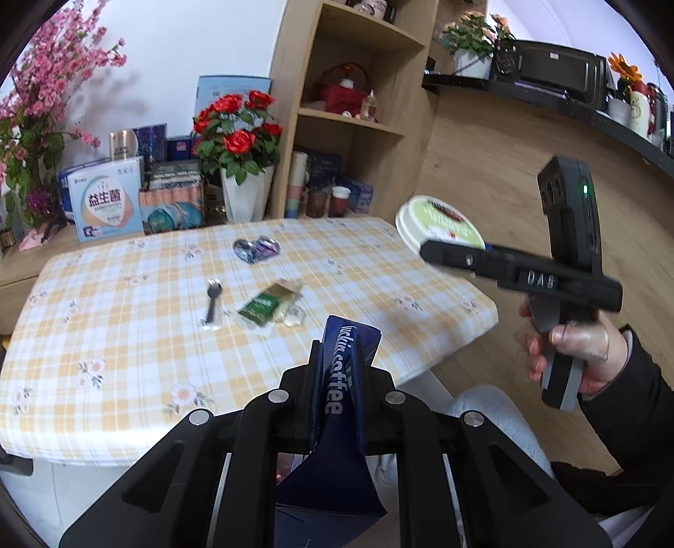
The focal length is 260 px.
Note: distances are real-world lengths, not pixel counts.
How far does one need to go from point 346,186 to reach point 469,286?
26.06 inches

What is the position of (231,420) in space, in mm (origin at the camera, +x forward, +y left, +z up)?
(66, 31, -42)

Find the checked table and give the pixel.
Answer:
(105, 303)

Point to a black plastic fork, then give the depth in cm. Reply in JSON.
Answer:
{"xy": [212, 302], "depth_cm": 44.6}

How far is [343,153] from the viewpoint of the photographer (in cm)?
109.5

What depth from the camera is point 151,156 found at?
24.67 inches

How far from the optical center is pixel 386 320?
500mm

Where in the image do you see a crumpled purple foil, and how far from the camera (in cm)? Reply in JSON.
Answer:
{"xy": [257, 248], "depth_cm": 61.2}

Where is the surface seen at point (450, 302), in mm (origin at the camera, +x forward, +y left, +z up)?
(598, -285, -54)

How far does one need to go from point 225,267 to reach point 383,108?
842 mm

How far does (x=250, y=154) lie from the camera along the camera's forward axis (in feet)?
2.085

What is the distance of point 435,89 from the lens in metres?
0.716

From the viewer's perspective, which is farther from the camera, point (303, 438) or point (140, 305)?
point (140, 305)

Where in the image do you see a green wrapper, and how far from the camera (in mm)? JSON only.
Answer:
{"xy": [269, 305], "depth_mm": 426}

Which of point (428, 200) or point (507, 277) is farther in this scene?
point (428, 200)

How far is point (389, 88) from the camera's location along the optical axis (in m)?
0.798

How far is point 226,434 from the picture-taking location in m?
0.061

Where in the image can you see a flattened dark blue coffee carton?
[337,420]

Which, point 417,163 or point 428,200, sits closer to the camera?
point 428,200

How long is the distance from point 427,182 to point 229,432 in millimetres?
1026

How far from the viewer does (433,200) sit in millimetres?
231

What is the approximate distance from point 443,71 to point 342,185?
800 mm
